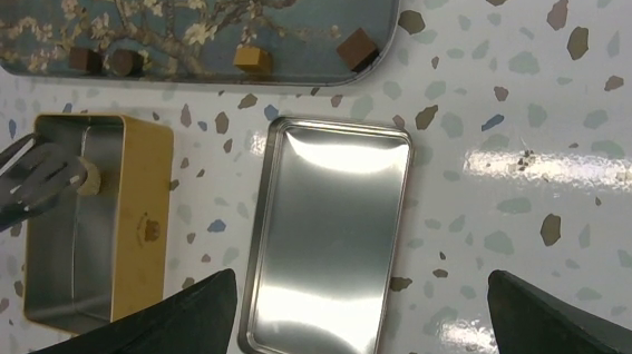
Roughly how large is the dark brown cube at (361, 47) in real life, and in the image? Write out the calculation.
Real size ≈ 2.3 cm
Opposite edges: (345, 61), (371, 40)
Apparent size = √((371 - 345)² + (61 - 40)²) = 33 px
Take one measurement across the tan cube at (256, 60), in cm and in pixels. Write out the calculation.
Real size ≈ 2.9 cm
Opposite edges: (234, 60), (272, 60)
Apparent size = 272 - 234 = 38 px
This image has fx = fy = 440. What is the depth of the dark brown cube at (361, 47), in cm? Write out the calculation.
Depth = focal length · real size / apparent size = 440 · 2.3 / 33 = 30.7 cm
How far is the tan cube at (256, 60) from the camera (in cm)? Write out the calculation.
Depth = focal length · real size / apparent size = 440 · 2.9 / 38 = 33.6 cm
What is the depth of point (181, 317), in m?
0.10
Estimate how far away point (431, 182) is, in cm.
30.9
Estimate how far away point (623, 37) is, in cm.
26.5
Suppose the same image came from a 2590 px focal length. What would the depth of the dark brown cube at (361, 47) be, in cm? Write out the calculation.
Depth = focal length · real size / apparent size = 2590 · 2.3 / 33 = 180.5 cm
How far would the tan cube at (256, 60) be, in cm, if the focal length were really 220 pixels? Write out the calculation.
Depth = focal length · real size / apparent size = 220 · 2.9 / 38 = 16.8 cm
